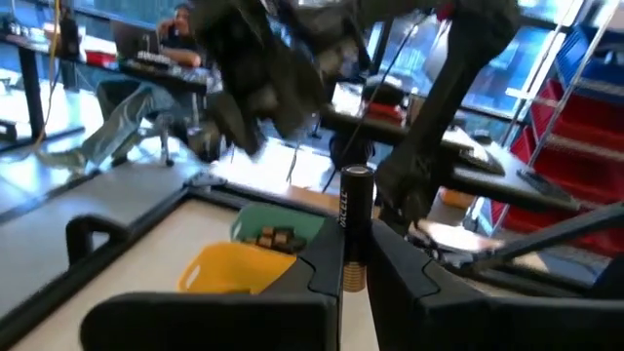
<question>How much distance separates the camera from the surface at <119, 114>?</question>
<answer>Approximately 211.1 centimeters.</answer>
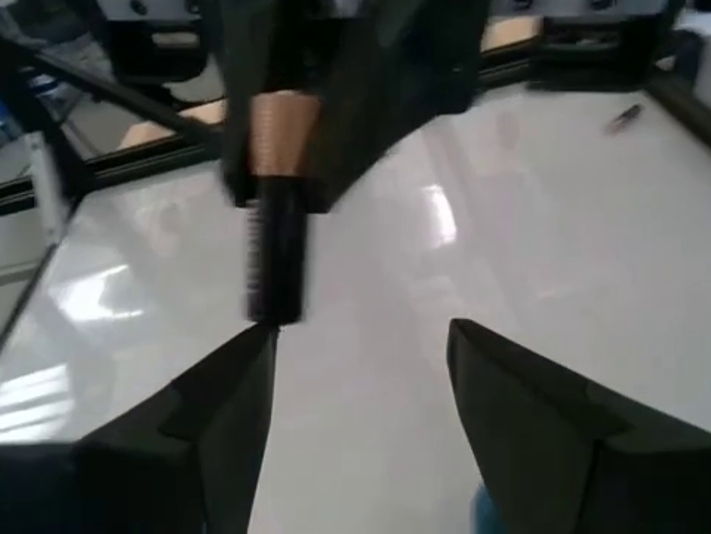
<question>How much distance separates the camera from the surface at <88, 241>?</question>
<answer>Approximately 59.2 centimeters.</answer>
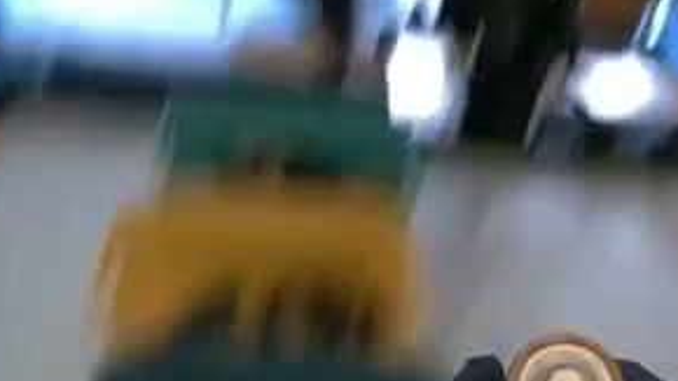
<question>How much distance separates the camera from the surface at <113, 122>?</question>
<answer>Approximately 57.1 centimeters.</answer>
